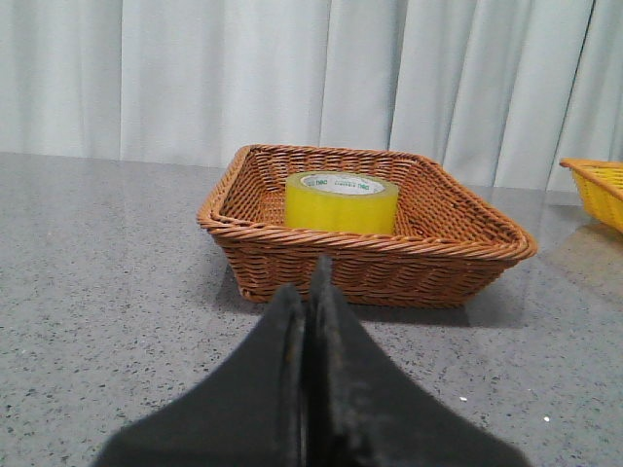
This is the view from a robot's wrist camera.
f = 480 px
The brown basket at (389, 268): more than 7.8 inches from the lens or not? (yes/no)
yes
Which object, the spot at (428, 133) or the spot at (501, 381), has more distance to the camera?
the spot at (428, 133)
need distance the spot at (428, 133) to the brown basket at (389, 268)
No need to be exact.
20 inches
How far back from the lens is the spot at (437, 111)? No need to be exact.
31 inches
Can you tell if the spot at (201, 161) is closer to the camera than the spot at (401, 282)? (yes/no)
no
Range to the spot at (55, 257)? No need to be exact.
16 inches
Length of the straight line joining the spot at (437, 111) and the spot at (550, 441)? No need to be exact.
24 inches
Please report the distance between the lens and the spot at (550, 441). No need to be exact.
10 inches
